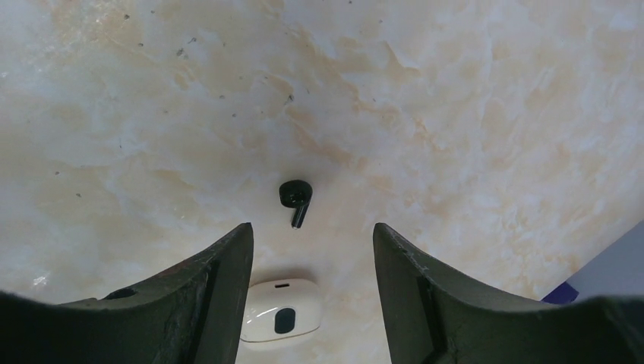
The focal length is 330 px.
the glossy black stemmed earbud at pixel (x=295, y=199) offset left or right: 1 cm to the left.
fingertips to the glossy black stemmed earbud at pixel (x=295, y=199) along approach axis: 3 cm.
